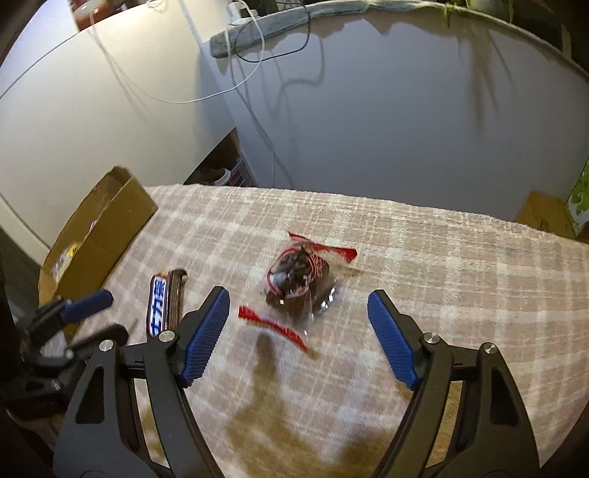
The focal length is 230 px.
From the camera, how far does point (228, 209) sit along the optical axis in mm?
232

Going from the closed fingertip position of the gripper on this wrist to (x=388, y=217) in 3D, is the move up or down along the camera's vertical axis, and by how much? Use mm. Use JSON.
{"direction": "up", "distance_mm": 49}

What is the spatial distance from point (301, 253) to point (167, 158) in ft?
1.704

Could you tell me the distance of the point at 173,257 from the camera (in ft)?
0.695

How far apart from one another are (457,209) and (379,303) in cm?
66.9

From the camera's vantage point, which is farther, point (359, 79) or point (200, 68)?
point (200, 68)

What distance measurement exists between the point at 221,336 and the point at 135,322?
0.361ft

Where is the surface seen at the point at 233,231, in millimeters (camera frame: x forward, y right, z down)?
(210, -58, -1)

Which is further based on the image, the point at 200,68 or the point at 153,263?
the point at 200,68

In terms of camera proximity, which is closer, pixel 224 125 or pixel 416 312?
pixel 416 312

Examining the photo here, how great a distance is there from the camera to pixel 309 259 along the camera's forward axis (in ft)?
0.447

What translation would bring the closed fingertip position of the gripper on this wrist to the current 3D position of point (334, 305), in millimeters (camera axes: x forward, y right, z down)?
(17, 25, 13)

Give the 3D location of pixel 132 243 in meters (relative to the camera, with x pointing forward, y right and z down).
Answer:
(0.249, -0.220, 0.015)

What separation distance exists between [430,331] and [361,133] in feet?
1.766

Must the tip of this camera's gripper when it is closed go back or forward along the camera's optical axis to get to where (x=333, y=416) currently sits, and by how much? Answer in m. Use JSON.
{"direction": "back", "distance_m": 0.028}

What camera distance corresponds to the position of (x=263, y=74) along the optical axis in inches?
19.36

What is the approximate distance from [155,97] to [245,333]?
1.832 ft

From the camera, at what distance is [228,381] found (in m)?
0.129

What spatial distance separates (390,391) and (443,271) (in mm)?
90

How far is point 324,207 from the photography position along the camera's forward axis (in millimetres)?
201

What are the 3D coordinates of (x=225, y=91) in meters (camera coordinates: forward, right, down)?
(0.560, -0.209, -0.419)

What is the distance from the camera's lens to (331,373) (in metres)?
0.119

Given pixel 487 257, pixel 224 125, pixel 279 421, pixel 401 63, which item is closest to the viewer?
pixel 279 421

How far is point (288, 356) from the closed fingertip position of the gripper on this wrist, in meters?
0.045

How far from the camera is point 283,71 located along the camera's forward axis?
469mm

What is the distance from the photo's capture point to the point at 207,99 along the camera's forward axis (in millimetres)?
544

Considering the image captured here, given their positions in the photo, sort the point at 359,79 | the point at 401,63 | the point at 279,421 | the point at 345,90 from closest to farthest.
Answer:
the point at 279,421, the point at 401,63, the point at 359,79, the point at 345,90
